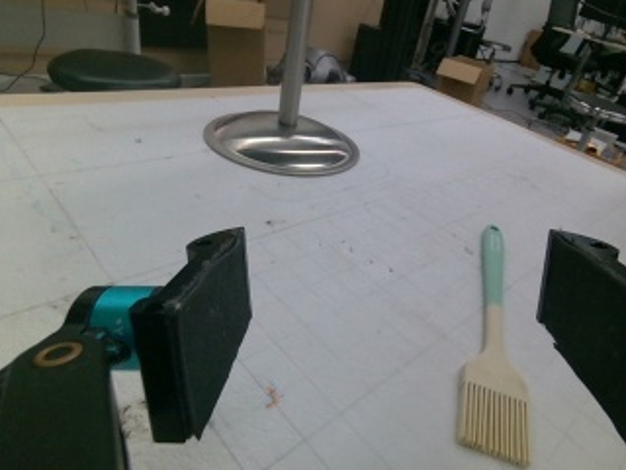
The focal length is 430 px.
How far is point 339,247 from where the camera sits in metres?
0.29

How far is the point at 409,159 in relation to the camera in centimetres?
43.8

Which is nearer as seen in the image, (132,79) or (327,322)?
(327,322)

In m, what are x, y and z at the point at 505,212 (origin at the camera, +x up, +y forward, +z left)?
(0.020, 0.371, -0.176)

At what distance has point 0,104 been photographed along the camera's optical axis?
38.8 centimetres

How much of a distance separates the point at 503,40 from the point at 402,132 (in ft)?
12.82

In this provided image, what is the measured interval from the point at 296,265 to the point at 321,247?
2.7 centimetres

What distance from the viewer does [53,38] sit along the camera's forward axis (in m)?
1.73

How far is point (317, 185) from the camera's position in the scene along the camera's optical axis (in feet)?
1.17

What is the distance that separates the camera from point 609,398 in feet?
0.24

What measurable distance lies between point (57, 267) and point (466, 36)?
385.7cm

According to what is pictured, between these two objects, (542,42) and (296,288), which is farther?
(542,42)

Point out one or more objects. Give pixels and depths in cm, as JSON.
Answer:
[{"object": "brush", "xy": [493, 361], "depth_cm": 21.5}]

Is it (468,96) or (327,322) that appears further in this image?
(468,96)

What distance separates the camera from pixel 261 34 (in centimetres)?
215.0

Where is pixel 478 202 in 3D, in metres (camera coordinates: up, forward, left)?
(0.030, 0.378, -0.152)

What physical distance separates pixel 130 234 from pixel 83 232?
25 millimetres

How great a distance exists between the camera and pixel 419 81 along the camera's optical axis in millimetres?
3418
